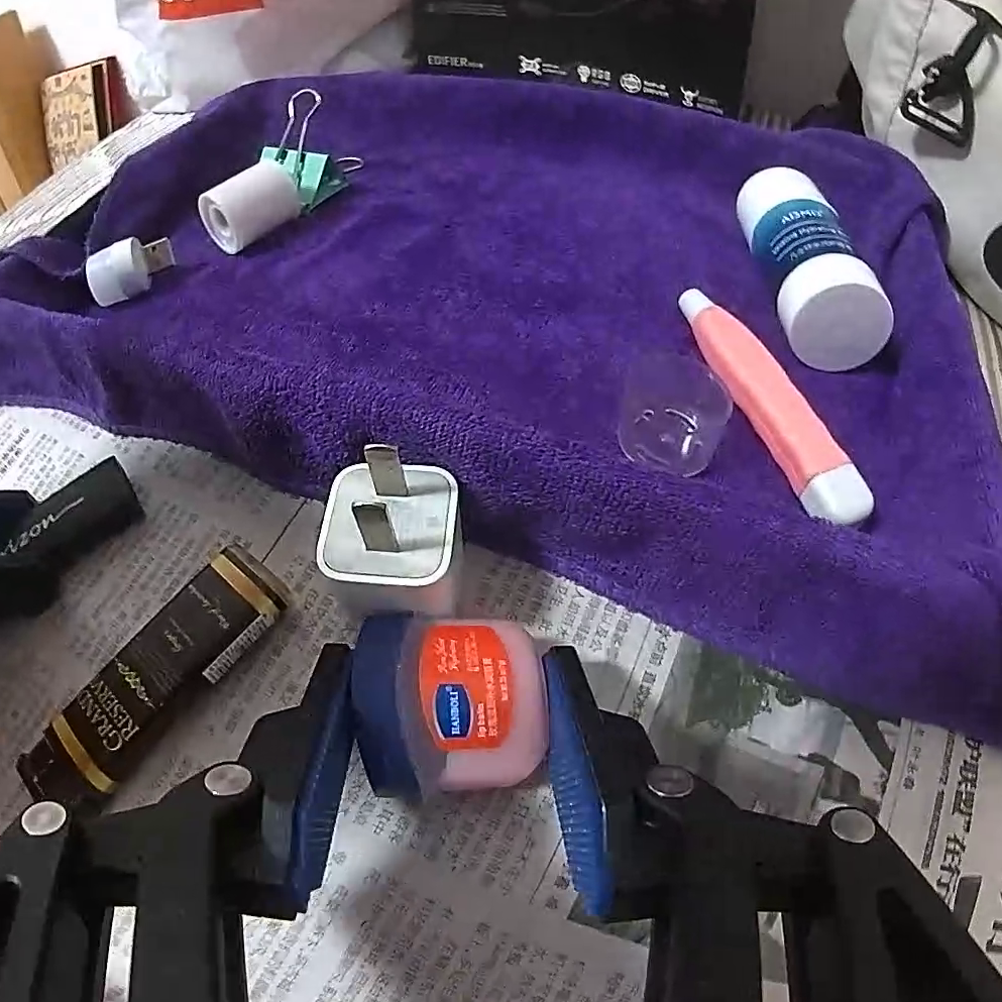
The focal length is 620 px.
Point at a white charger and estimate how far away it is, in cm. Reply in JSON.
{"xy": [388, 535], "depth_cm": 11.7}
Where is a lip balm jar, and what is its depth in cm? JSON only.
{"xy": [450, 703], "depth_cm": 10.5}
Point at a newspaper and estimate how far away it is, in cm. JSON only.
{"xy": [445, 982], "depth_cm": 9.2}
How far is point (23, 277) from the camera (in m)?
0.191
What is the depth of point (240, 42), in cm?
29.3
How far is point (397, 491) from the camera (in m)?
0.123
